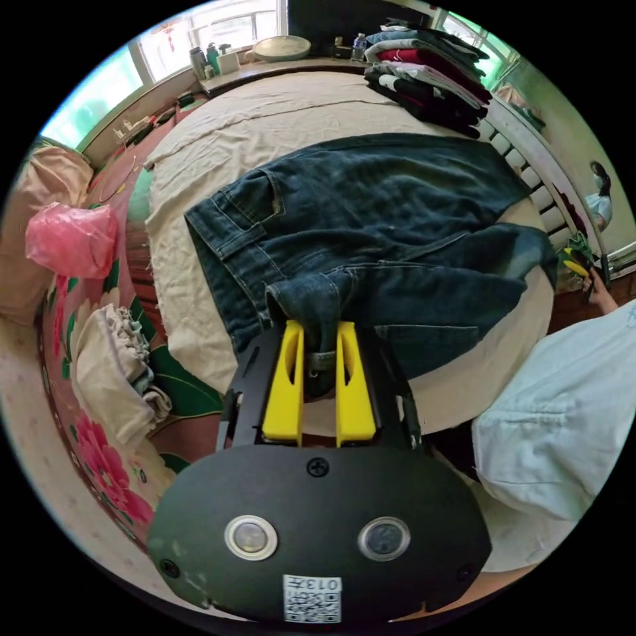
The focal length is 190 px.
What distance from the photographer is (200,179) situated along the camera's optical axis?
0.248 meters

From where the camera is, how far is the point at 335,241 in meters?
0.220

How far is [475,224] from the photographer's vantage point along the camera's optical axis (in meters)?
0.218

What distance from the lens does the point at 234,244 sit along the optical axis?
8.74 inches

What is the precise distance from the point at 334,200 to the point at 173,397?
469 mm

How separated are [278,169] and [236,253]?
153 millimetres

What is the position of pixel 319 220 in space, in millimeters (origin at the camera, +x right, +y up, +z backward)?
(-1, 136, -230)

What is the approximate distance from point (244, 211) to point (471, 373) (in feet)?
1.402

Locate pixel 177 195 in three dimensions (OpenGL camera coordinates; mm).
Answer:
(-268, 236, -237)

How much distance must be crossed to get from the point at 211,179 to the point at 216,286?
0.229 meters

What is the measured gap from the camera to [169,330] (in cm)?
21.9

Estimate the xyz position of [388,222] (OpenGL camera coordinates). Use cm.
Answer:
(9.8, 14.4, -23.6)

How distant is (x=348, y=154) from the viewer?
0.242m

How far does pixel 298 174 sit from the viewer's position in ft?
0.768

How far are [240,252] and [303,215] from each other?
9.8 cm

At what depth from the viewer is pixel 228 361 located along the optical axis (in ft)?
0.735

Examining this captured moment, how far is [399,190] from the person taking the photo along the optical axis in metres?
0.240

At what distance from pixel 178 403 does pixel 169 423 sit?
69 mm
